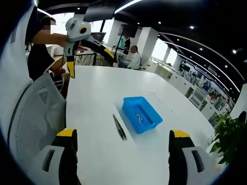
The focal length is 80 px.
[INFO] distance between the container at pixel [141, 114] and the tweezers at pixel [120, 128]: 144 mm
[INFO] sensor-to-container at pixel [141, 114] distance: 387 mm
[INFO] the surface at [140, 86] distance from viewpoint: 650 mm
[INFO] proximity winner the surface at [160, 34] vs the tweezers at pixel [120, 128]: the tweezers at pixel [120, 128]
